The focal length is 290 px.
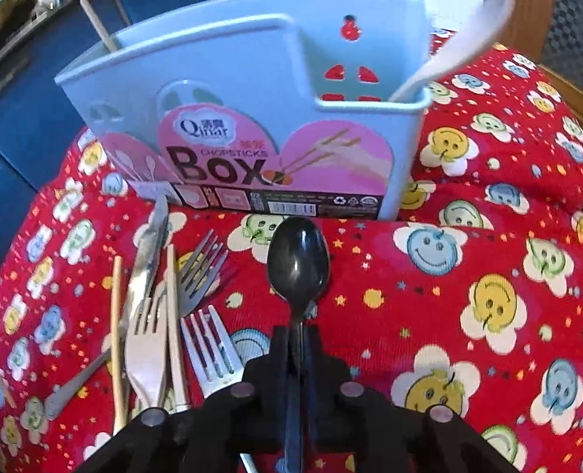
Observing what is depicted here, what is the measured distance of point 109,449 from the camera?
0.045 metres

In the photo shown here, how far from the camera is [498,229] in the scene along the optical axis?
0.143 meters

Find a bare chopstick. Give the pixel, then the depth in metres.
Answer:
(118, 339), 0.131 metres

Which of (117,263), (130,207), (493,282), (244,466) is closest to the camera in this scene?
(244,466)

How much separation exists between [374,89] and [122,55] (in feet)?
0.420

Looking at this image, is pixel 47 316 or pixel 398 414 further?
pixel 47 316

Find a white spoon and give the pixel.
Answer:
[459,50]

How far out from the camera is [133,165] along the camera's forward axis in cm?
15.5

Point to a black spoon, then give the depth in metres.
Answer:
(298, 263), 0.128 metres

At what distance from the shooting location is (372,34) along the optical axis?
11.7 cm

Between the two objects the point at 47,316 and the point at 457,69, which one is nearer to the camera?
the point at 457,69

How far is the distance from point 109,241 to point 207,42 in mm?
156

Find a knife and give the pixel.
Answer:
(150,244)

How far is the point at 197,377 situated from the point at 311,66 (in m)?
0.172

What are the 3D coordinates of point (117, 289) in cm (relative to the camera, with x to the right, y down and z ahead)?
(-10.2, 2.9, 14.7)

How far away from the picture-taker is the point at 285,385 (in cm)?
7.8

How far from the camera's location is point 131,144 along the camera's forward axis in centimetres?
13.7

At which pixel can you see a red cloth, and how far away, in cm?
(459, 310), 11.5 cm

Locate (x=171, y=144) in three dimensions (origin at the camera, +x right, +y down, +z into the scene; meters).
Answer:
(-0.059, -0.046, 0.131)

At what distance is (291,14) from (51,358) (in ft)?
0.857

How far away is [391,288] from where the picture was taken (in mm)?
128

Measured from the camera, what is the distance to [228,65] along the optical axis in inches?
3.53
